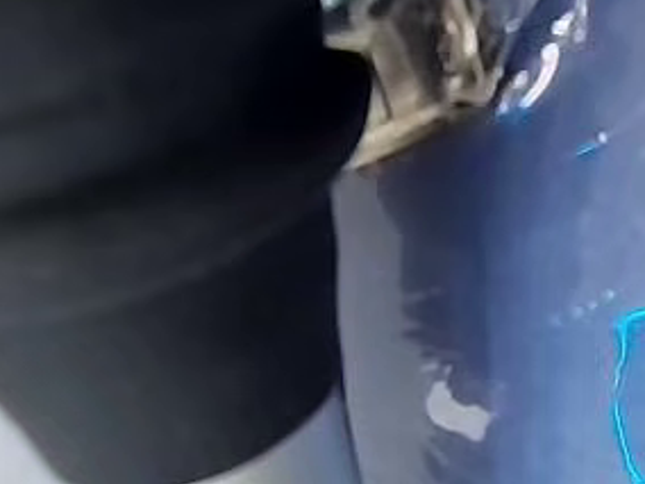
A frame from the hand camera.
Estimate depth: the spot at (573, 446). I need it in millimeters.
About 100 millimeters.
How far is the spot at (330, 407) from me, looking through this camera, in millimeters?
About 78 millimeters.
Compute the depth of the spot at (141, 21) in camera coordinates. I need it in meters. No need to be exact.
About 0.05 meters.
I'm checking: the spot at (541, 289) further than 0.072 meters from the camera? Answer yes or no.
Yes.
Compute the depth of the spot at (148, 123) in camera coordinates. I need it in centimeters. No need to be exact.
About 6 centimeters.
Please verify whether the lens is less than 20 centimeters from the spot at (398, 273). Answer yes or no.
Yes.
